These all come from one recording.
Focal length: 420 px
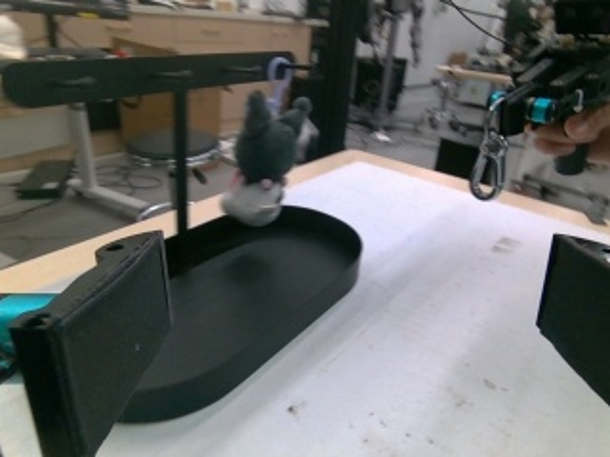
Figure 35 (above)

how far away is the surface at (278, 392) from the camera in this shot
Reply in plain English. From the lens, the surface at (278, 392) is about 11.1 inches away.
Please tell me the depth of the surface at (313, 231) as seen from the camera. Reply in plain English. The surface at (313, 231) sits 18.8 inches from the camera.
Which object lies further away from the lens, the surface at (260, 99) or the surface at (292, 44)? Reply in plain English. Measured from the camera, the farther of the surface at (260, 99) and the surface at (292, 44) is the surface at (292, 44).
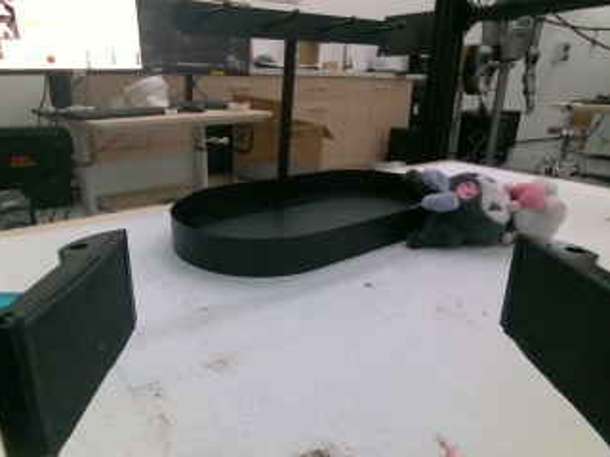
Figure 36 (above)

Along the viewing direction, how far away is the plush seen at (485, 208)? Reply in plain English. The range from the camera to the plush seen at (485, 208) is 14.0 inches.
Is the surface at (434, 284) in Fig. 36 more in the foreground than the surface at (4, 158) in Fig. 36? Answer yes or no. yes
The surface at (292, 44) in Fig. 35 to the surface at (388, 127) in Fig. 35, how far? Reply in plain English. As the crow flies, the surface at (292, 44) in Fig. 35 to the surface at (388, 127) in Fig. 35 is 43.8 inches.
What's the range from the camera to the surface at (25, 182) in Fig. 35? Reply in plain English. The distance from the camera to the surface at (25, 182) in Fig. 35 is 80.0 inches.
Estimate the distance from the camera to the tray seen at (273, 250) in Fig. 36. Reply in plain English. Relative to the camera, the tray seen at (273, 250) in Fig. 36 sits at a depth of 11.6 inches.
